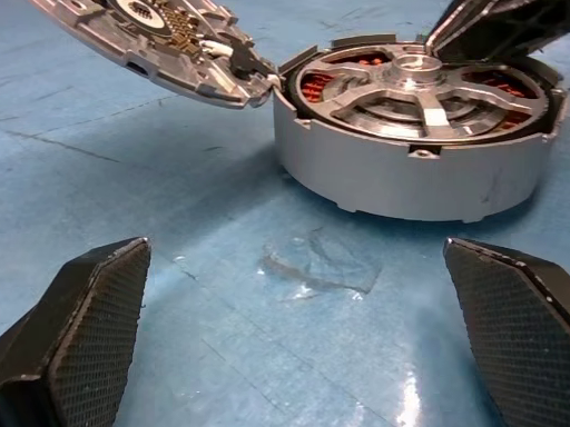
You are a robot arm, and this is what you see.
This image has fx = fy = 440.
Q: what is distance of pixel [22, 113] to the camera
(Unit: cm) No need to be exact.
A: 20cm
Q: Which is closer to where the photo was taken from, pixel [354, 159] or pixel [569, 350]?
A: Pixel [569, 350]
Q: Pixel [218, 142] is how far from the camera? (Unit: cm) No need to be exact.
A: 18cm
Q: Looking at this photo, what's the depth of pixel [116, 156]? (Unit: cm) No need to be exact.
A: 17cm
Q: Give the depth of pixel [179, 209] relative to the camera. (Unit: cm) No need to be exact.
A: 15cm
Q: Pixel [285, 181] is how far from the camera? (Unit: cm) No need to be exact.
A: 16cm
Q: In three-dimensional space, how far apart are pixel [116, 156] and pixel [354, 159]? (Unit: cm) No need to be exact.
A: 10cm
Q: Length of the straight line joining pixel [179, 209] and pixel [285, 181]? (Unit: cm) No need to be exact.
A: 4cm
